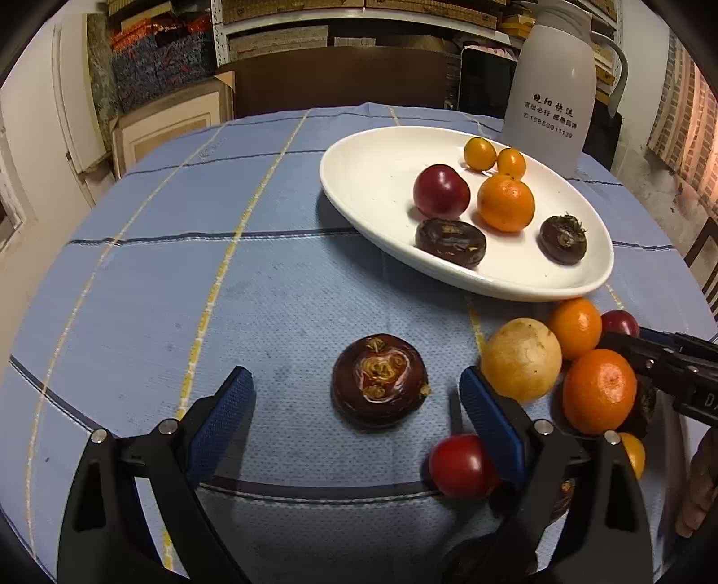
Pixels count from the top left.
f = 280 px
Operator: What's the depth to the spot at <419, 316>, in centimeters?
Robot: 15.1 centimeters
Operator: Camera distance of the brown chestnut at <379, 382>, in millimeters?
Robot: 106 millimeters
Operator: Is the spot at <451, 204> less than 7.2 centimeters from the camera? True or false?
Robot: false
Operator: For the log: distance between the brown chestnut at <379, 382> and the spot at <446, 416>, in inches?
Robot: 1.6 inches
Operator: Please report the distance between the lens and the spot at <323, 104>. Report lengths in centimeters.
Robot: 87.5 centimeters
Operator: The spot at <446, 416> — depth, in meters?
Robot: 0.116 meters
